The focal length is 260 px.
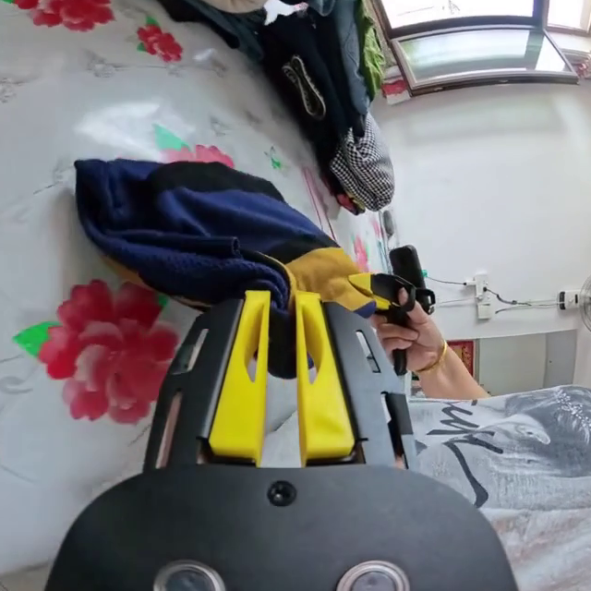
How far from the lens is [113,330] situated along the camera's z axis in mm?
192

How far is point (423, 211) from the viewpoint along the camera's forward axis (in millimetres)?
1803

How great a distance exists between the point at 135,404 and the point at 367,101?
2.446 ft

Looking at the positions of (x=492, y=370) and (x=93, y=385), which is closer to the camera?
(x=93, y=385)

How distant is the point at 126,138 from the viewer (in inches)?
8.32

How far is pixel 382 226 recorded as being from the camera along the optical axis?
162.7cm

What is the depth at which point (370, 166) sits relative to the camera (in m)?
0.68

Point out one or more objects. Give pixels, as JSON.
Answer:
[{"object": "window", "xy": [470, 11]}, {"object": "blue long sleeve", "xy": [186, 225]}]

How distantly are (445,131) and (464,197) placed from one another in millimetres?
554

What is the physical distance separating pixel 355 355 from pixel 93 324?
0.21 m

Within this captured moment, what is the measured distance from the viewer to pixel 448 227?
1.71m

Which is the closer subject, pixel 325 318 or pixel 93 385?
pixel 325 318

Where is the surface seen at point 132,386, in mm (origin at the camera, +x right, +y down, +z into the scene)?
(-147, 83, 200)

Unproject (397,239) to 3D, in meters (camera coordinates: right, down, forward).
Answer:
(0.780, -0.424, 1.876)

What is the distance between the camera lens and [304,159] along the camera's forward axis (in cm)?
62.0

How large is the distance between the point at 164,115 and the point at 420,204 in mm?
1977

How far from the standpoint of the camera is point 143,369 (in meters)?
0.21

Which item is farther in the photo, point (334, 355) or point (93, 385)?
point (93, 385)
